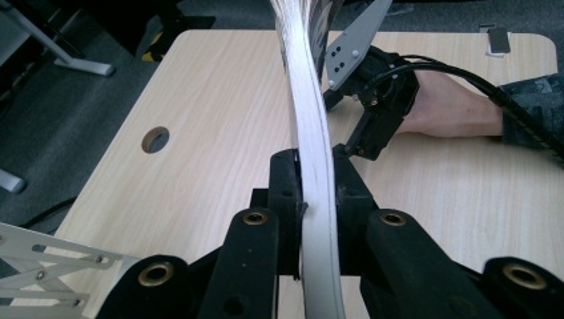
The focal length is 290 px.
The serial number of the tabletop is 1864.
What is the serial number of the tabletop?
1864
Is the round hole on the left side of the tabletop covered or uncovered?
The round hole is uncovered.
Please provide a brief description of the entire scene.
A black gripper in the foreground clasps a pale, layered item that spreads out at its far end, above a light wood-toned tabletop. On the right, a person's forearm is visible beside another black mechanical device with cables. Dark flooring and parts of other furniture appear around the table.
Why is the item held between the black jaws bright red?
The item held between the jaws is white rather than red.
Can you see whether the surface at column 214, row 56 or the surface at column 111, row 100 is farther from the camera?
surface at column 111, row 100
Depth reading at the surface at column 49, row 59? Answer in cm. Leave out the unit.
194.2
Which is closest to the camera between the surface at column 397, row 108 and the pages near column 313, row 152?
pages near column 313, row 152
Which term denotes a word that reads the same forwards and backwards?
A palindrome
